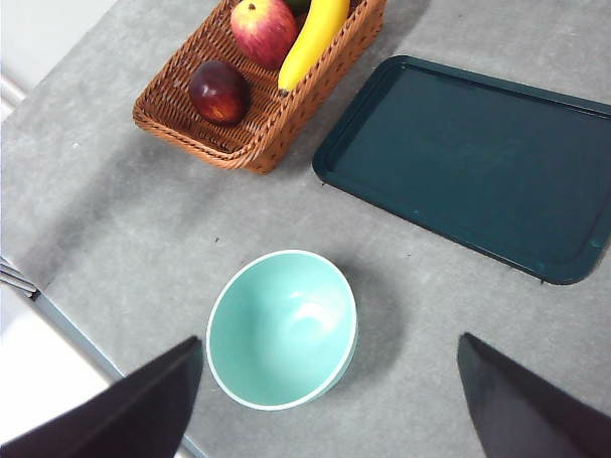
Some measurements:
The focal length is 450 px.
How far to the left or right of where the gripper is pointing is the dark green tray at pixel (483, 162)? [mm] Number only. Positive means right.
134

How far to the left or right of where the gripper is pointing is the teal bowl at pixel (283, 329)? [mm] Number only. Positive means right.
-40

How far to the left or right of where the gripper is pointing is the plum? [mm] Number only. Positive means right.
-118

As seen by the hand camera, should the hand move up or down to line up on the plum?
up

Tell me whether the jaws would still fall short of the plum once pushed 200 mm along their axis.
Yes

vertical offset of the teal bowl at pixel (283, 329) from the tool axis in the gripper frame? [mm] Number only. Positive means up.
-139

